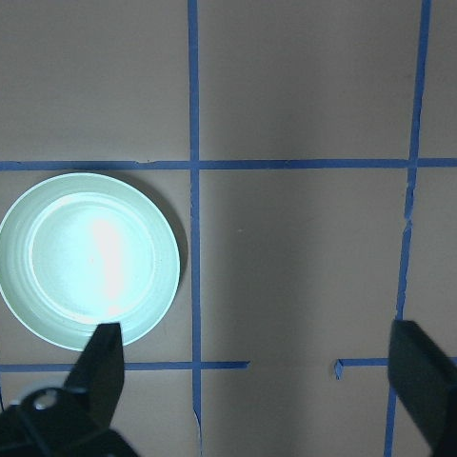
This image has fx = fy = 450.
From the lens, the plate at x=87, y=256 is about 49.7 cm away.
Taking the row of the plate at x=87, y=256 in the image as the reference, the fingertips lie below it.
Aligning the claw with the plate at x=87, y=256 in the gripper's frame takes 17.0 cm to the left and 6.4 cm down.
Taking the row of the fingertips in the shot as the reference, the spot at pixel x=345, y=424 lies below it.
